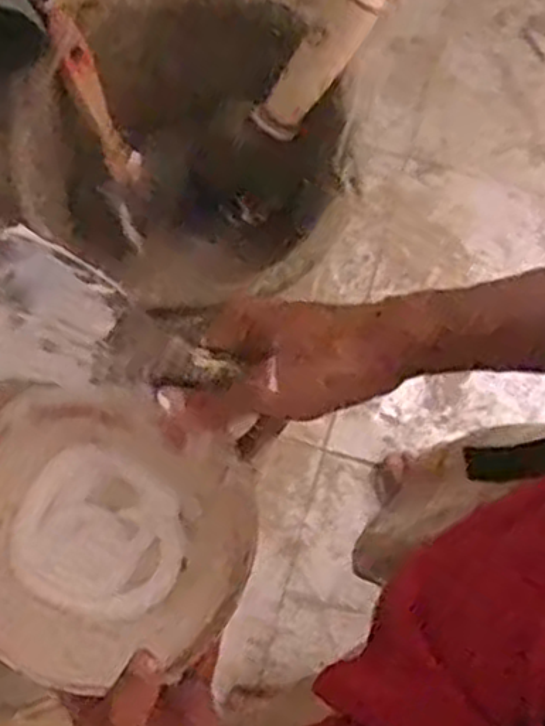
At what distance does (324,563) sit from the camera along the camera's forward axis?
1405 millimetres

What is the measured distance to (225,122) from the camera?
735mm

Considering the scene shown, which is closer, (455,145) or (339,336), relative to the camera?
(339,336)

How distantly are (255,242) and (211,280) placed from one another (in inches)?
1.79

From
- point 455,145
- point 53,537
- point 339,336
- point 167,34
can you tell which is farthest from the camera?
point 455,145

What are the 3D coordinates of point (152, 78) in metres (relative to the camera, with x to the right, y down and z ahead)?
(-0.090, -0.206, 0.714)

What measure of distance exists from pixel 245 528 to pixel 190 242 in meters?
0.271

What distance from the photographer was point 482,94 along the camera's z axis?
5.494ft

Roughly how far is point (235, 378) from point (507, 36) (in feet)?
4.684

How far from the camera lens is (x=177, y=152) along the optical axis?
0.739 m

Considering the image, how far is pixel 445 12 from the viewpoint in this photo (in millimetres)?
1738

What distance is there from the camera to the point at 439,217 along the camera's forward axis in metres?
1.609

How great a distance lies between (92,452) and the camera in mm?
606

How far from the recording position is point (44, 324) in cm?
46.6

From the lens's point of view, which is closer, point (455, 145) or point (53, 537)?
point (53, 537)

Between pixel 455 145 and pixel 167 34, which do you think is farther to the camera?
pixel 455 145

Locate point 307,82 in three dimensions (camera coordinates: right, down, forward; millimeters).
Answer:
(20, -181, 652)

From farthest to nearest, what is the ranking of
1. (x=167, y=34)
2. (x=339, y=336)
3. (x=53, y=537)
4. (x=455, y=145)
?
(x=455, y=145), (x=167, y=34), (x=53, y=537), (x=339, y=336)

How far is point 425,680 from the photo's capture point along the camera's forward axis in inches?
18.57

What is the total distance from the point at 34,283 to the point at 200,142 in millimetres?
326

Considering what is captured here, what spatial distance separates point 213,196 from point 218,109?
6.4 cm

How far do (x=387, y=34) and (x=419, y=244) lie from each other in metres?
0.375

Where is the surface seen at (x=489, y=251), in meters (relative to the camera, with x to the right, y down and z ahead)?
(0.338, -0.173, 1.603)
